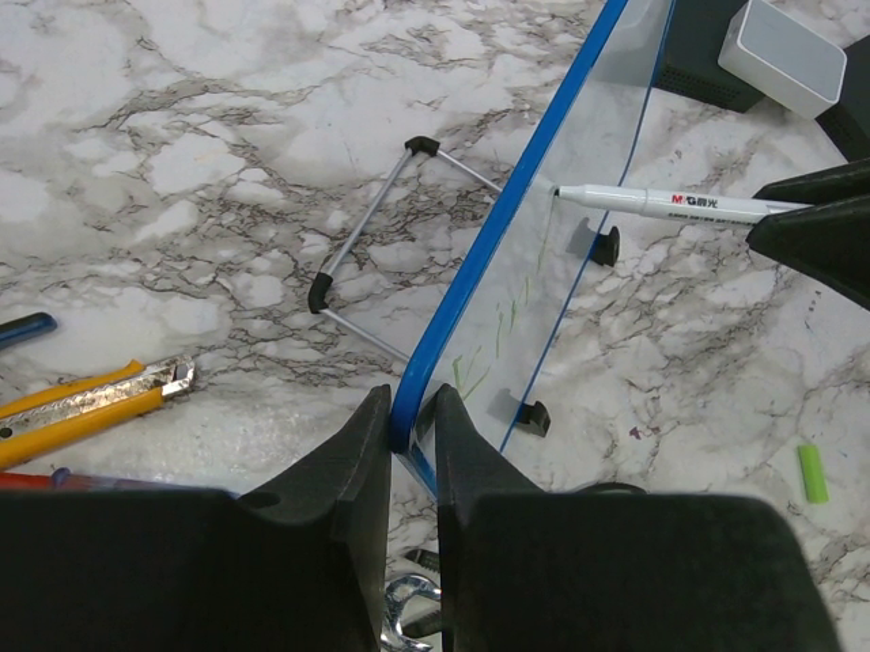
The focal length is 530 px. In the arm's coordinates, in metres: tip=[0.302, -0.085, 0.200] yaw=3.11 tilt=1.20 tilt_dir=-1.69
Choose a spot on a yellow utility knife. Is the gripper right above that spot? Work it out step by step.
Yellow utility knife: pixel (56, 417)
Where the gripper would land: (415, 400)
Offset right in the image: about -0.159 m
Offset up in the image: about 0.015 m (measured parallel to the ground, though from here the point appears below the landing spot)
Image right, in the arm's axes = (cos(yaw), sin(yaw)) = (cos(3.11), sin(3.11)) = (-1.000, 0.032)
Image up, in the arm's axes = (-sin(yaw), cos(yaw)) = (-0.032, -1.000)
Move = offset right * image right + offset up * image up = -0.159 * (-1.000, 0.032) + 0.015 * (-0.032, -1.000) = (0.159, -0.020) m
New position = tip + move = (0.302, -0.085) + (0.159, -0.020) = (0.461, -0.105) m
Length of the move = sqrt(0.159^2 + (-0.020)^2) = 0.160 m
Lined up (within 0.02 m)? 0.160 >= 0.02, so no
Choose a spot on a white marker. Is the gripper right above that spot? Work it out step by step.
White marker: pixel (684, 207)
Where the gripper would land: (415, 400)
Offset right in the image: about 0.089 m
Offset up in the image: about 0.068 m
Image right, in the arm's axes = (cos(yaw), sin(yaw)) = (cos(3.11), sin(3.11)) = (-1.000, 0.032)
Image up, in the arm's axes = (-sin(yaw), cos(yaw)) = (-0.032, -1.000)
Move = offset right * image right + offset up * image up = 0.089 * (-1.000, 0.032) + 0.068 * (-0.032, -1.000) = (-0.091, -0.065) m
New position = tip + move = (0.302, -0.085) + (-0.091, -0.065) = (0.211, -0.150) m
Length of the move = sqrt((-0.091)^2 + (-0.065)^2) = 0.112 m
Lined up (within 0.02 m)? 0.112 >= 0.02, so no
